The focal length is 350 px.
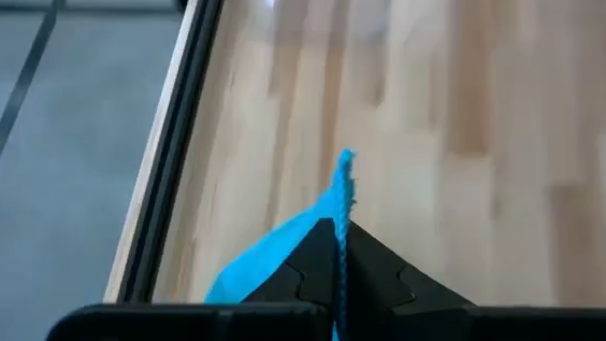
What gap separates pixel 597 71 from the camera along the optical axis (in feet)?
0.992

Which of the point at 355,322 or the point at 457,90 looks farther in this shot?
the point at 457,90

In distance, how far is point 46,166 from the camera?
4.462 feet

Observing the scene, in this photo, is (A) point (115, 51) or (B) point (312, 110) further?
(A) point (115, 51)

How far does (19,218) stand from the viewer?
1307 millimetres

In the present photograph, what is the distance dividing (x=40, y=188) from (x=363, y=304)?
162.0 centimetres

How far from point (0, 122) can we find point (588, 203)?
6.294ft

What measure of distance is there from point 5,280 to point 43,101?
2.344 feet

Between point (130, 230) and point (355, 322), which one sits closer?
point (355, 322)

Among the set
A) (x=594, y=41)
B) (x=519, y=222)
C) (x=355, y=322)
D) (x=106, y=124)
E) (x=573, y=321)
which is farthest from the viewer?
(x=106, y=124)

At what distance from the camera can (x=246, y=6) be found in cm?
38.1

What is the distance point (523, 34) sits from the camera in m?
0.325

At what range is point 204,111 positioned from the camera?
34.6cm

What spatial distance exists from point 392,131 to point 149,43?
4.787ft

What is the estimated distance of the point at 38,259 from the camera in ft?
4.083

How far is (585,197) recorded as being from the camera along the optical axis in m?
0.270

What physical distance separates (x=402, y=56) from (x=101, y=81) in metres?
1.475

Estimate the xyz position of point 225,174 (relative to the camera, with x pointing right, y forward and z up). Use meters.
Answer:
(-0.071, 0.321, -0.004)

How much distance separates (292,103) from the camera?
335 mm

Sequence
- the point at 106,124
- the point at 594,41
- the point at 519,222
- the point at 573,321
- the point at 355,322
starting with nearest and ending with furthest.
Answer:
the point at 573,321
the point at 355,322
the point at 519,222
the point at 594,41
the point at 106,124

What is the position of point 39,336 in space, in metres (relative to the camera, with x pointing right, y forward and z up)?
(-0.882, 1.160, -0.554)

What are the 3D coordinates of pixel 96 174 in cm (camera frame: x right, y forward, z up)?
(-77.8, 131.5, -1.7)

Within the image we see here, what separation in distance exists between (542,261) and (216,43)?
1.181 ft
